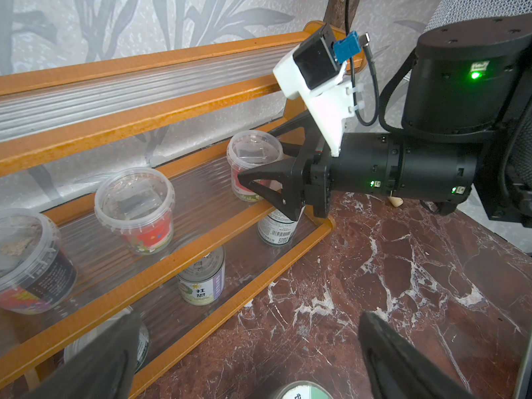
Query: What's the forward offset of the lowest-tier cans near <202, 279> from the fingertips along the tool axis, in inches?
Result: 6.0
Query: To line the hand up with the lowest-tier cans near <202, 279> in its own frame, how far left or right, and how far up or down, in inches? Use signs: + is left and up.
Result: [2.3, -5.2]
